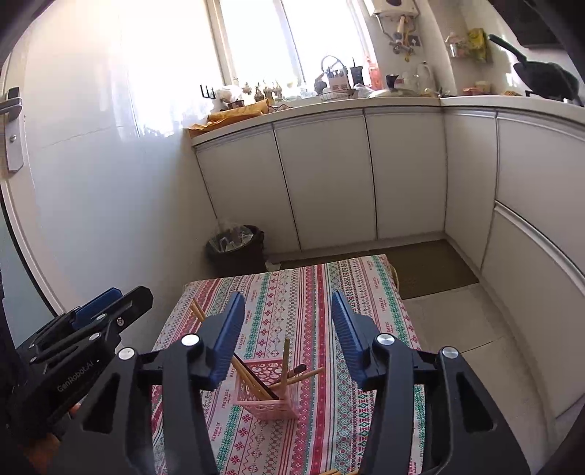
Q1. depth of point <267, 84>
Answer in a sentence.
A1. Point <267, 84> lies at roughly 128.0 cm from the camera.

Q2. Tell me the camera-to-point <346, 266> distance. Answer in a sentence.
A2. Seen from the camera, point <346, 266> lies at a depth of 59.5 cm.

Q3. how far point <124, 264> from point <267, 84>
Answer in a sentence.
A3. Point <267, 84> lies at a distance from point <124, 264> of about 141.6 cm.

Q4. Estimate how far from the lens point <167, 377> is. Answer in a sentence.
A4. From the viewpoint of this photo, point <167, 377> is 5.7 cm away.

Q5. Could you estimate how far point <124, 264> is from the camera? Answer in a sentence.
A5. Measured from the camera, point <124, 264> is 52.8 cm away.

